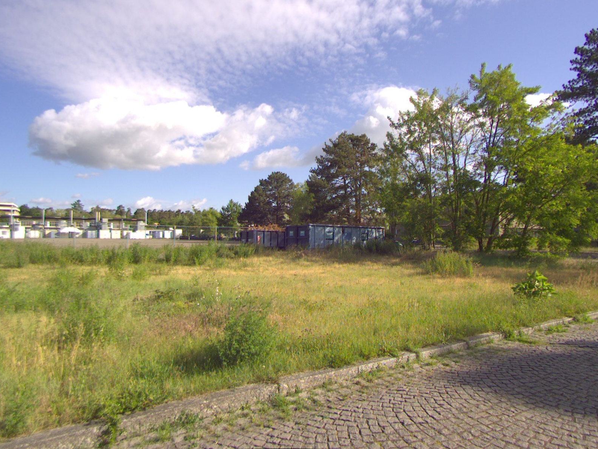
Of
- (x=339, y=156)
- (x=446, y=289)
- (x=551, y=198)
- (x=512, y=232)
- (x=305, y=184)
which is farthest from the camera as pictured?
(x=305, y=184)

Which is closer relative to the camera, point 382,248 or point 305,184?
point 382,248

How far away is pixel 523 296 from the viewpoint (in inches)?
297

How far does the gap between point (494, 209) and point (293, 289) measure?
1615 cm

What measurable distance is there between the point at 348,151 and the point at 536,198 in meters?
46.3

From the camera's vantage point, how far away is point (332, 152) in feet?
199

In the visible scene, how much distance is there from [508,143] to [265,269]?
14.9 meters

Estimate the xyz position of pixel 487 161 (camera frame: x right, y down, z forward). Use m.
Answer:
(9.23, -2.98, 18.41)

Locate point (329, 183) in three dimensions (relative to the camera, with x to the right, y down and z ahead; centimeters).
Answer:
(500, -653, 6106)

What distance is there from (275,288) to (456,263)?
791cm

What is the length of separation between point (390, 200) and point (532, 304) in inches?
651

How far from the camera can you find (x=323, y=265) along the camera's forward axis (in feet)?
48.5

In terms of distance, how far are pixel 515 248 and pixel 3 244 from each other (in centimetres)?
2347

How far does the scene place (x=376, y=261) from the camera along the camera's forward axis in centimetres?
1676

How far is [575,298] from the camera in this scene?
7.84m

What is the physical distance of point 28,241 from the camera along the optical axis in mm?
15207

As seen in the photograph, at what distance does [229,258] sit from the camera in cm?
1618

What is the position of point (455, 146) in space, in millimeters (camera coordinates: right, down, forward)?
(10113, -4808, 24259)

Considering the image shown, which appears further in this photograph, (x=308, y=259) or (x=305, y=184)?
(x=305, y=184)

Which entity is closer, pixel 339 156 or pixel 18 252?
pixel 18 252

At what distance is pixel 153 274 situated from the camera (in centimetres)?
1171

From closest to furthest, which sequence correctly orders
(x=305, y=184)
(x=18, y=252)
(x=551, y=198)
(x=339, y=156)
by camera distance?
(x=18, y=252)
(x=551, y=198)
(x=339, y=156)
(x=305, y=184)

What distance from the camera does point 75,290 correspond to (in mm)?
6525
